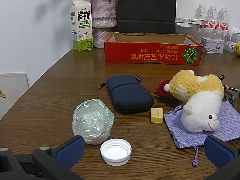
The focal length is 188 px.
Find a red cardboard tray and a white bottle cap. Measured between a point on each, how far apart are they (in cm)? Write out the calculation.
Red cardboard tray: pixel (153, 54), depth ≈ 60.6 cm
White bottle cap: pixel (115, 152), depth ≈ 23.5 cm
Offset across the image ≈ 21.0 cm
Depth offset = 60.6 - 23.5 = 37.1 cm
Straight-line distance = sqrt(offset across the image^2 + depth offset^2) = sqrt(21.0^2 + 37.1^2) = 42.6 cm
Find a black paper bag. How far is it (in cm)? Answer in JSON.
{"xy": [147, 5], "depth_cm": 75.4}
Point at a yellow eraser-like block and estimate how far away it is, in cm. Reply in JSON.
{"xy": [157, 115], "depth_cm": 32.3}
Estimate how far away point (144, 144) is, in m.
0.274
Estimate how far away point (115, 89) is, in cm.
38.2
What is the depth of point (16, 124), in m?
0.291
